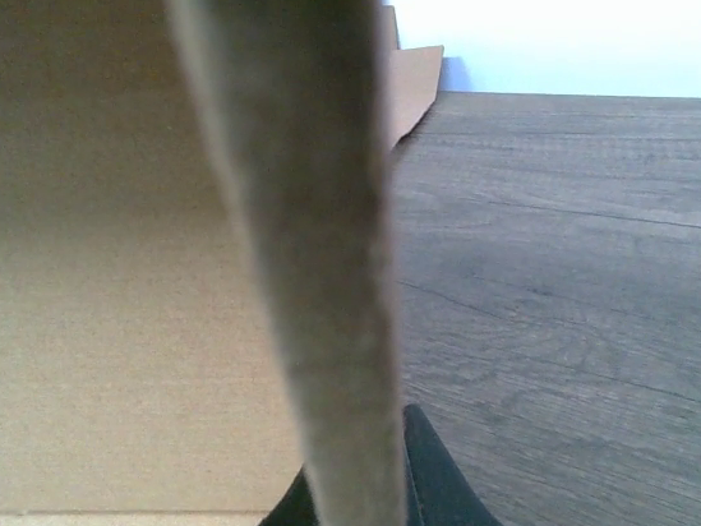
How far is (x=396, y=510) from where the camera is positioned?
0.203 ft

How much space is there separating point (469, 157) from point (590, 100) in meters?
0.13

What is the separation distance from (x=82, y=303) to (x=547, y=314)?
21.6 cm

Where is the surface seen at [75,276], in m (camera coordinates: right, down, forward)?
(-0.051, 0.002, 0.094)

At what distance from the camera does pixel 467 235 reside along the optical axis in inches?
12.21

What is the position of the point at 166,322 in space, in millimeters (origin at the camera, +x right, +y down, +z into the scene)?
(-37, 12, 101)

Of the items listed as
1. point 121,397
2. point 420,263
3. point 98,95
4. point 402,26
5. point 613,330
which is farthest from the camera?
point 402,26

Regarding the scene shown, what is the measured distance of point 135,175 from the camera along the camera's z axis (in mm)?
80

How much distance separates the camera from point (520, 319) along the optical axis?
25.2 cm

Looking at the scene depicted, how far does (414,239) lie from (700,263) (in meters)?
0.16

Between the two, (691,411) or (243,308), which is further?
(691,411)

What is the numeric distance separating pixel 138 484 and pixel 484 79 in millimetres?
468

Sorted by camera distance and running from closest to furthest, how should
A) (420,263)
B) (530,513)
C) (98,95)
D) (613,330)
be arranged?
(98,95) → (530,513) → (613,330) → (420,263)

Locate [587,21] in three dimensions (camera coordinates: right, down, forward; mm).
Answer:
(205, -208, 414)

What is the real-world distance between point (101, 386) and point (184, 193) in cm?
5.9

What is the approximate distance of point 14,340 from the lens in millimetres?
107

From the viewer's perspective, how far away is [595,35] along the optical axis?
418 millimetres

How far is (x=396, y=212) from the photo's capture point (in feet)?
1.13

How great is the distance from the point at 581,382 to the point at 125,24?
0.22m

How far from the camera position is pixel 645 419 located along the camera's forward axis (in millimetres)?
200

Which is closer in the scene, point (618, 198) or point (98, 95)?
point (98, 95)

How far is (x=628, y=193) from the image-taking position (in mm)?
309

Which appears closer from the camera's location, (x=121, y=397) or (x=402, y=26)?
(x=121, y=397)
